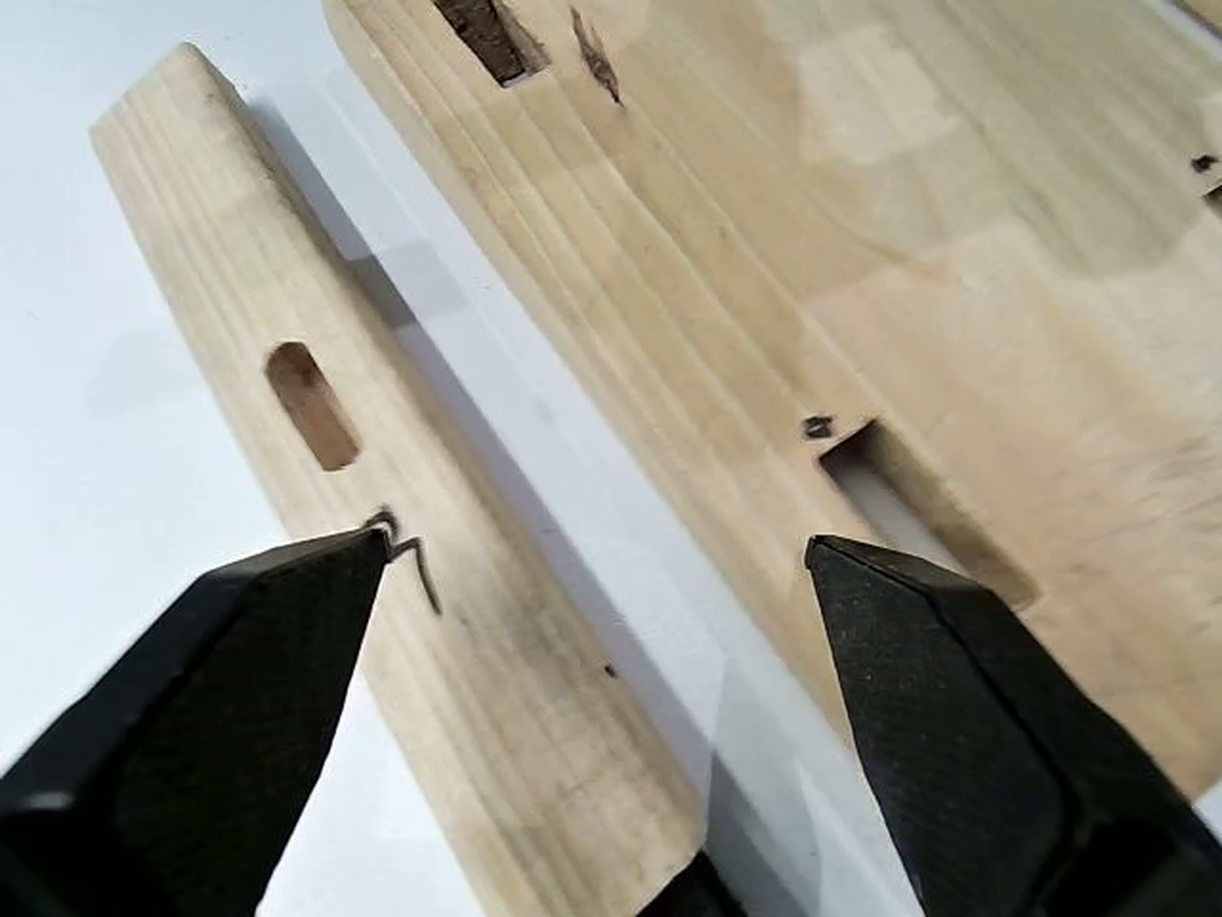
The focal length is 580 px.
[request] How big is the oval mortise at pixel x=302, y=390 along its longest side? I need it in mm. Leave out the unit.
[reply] 32
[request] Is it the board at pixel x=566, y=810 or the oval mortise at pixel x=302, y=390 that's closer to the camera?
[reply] board
